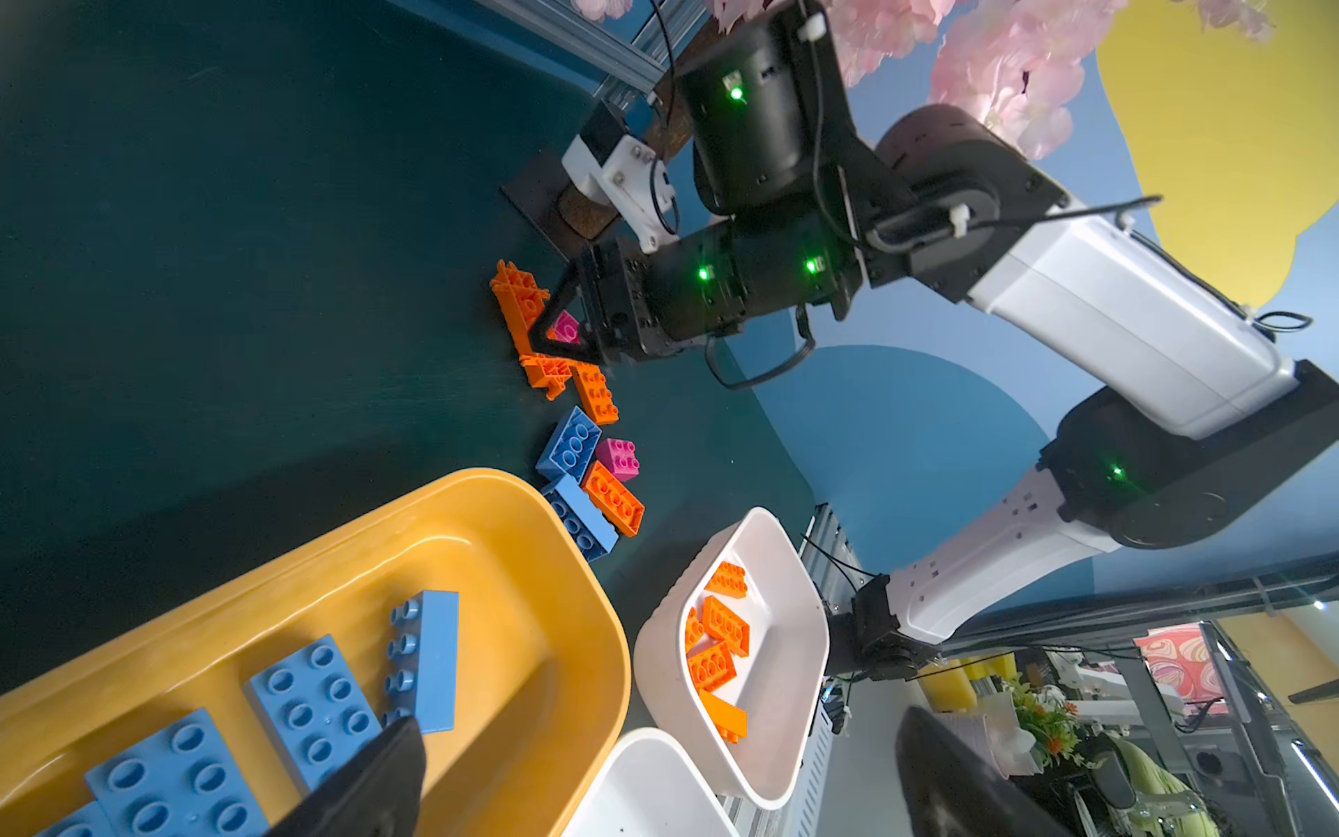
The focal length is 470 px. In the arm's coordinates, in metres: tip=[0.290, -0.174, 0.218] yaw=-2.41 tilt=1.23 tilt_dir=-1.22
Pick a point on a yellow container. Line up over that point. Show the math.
Yellow container: pixel (471, 536)
Spot straight below the gripper: (323, 779)
Gap right in the picture ~ 0.038 m
Gap up in the picture ~ 0.122 m
Picture right, in the arm's axes = (cos(yaw), sin(yaw)) = (cos(-2.41), sin(-2.41)) = (-0.744, -0.668)
Picture up, in the arm's axes = (-sin(yaw), cos(yaw)) = (0.668, -0.744)
Move = gap right * picture right + gap up * picture up = 0.038 * (-0.744, -0.668) + 0.122 * (0.668, -0.744) = (0.053, -0.116) m
New position = tip + move = (0.290, -0.174) + (0.053, -0.116) = (0.343, -0.290) m
Distance to move = sqrt(0.053**2 + (-0.116)**2) = 0.128 m
Lined up already (within 0.02 m)? 0.128 >= 0.02, so no
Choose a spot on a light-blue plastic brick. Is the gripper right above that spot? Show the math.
Light-blue plastic brick: pixel (420, 684)
Spot straight below the gripper: (323, 779)
Gap right in the picture ~ 0.021 m
Gap up in the picture ~ 0.035 m
Picture right, in the arm's axes = (cos(yaw), sin(yaw)) = (cos(-2.41), sin(-2.41)) = (-0.744, -0.668)
Picture up, in the arm's axes = (-sin(yaw), cos(yaw)) = (0.668, -0.744)
Move = gap right * picture right + gap up * picture up = 0.021 * (-0.744, -0.668) + 0.035 * (0.668, -0.744) = (0.008, -0.040) m
New position = tip + move = (0.290, -0.174) + (0.008, -0.040) = (0.298, -0.214) m
Distance to move = sqrt(0.008**2 + (-0.040)**2) = 0.041 m
Lined up (within 0.02 m)? 0.041 >= 0.02, so no
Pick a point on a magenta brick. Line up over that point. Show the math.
Magenta brick: pixel (616, 451)
Spot straight below the gripper: (323, 779)
Gap right in the picture ~ 0.148 m
Gap up in the picture ~ 0.232 m
Picture right, in the arm's axes = (cos(yaw), sin(yaw)) = (cos(-2.41), sin(-2.41)) = (-0.744, -0.668)
Picture up, in the arm's axes = (-sin(yaw), cos(yaw)) = (0.668, -0.744)
Move = gap right * picture right + gap up * picture up = 0.148 * (-0.744, -0.668) + 0.232 * (0.668, -0.744) = (0.045, -0.271) m
New position = tip + move = (0.290, -0.174) + (0.045, -0.271) = (0.335, -0.445) m
Distance to move = sqrt(0.045**2 + (-0.271)**2) = 0.275 m
Lined up already (within 0.02 m)? 0.275 >= 0.02, so no
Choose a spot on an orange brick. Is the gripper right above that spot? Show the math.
Orange brick: pixel (611, 495)
Spot straight below the gripper: (323, 779)
Gap right in the picture ~ 0.151 m
Gap up in the picture ~ 0.195 m
Picture right, in the arm's axes = (cos(yaw), sin(yaw)) = (cos(-2.41), sin(-2.41)) = (-0.744, -0.668)
Picture up, in the arm's axes = (-sin(yaw), cos(yaw)) = (0.668, -0.744)
Move = gap right * picture right + gap up * picture up = 0.151 * (-0.744, -0.668) + 0.195 * (0.668, -0.744) = (0.018, -0.246) m
New position = tip + move = (0.290, -0.174) + (0.018, -0.246) = (0.308, -0.420) m
Distance to move = sqrt(0.018**2 + (-0.246)**2) = 0.247 m
Lined up (within 0.02 m)? 0.247 >= 0.02, so no
